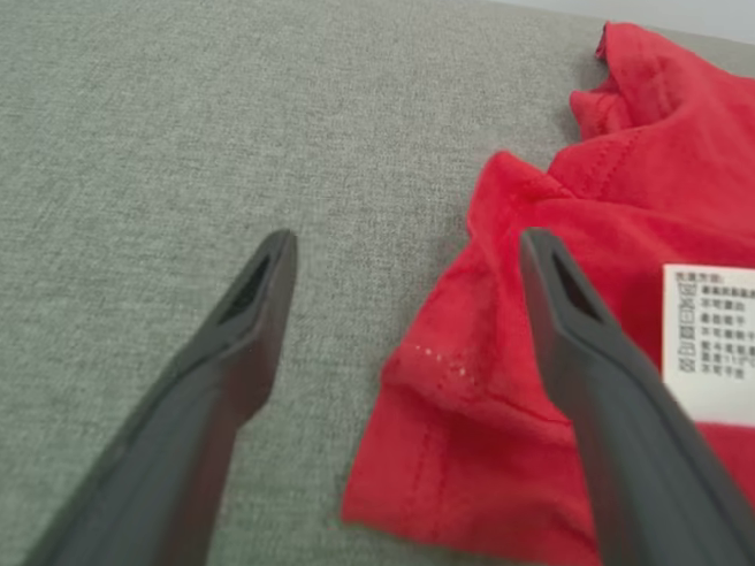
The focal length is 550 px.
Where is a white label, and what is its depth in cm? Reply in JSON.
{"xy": [731, 343], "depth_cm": 11.1}
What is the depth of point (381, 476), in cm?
10.9
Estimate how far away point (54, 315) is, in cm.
12.8
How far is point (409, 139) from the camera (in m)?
0.188
